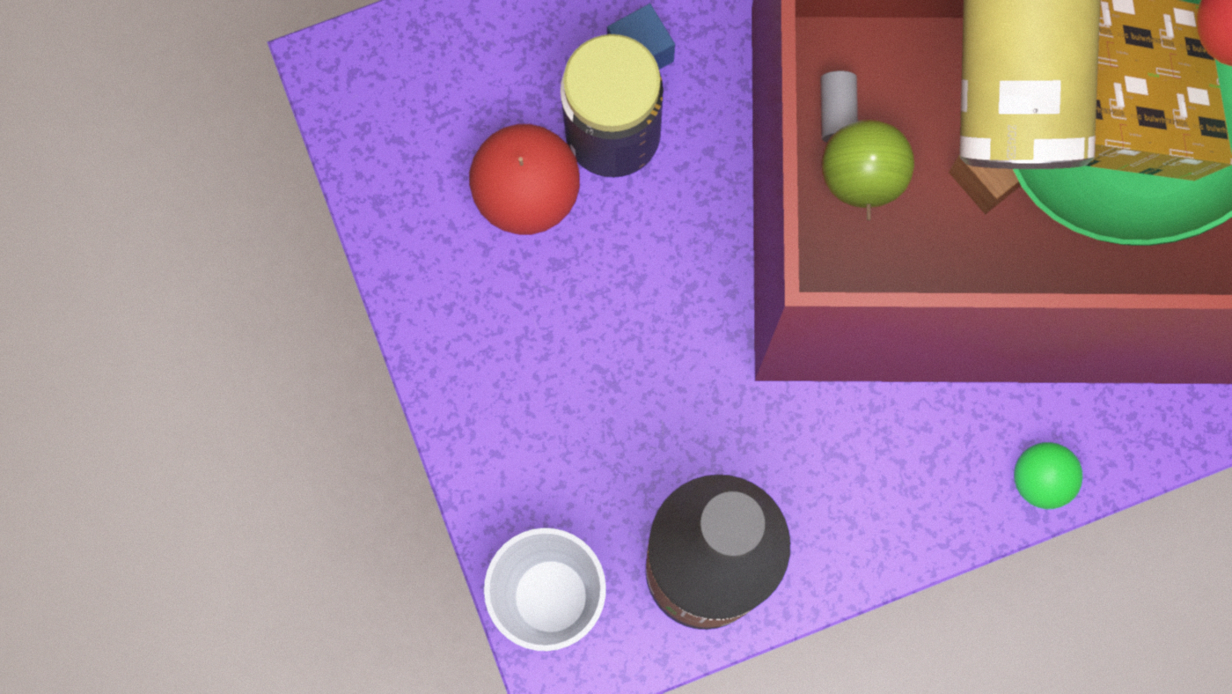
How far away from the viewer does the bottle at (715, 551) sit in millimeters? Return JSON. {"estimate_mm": 799}
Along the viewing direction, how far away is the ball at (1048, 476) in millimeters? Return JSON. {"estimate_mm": 1060}
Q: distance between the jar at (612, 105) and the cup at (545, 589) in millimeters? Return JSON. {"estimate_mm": 309}
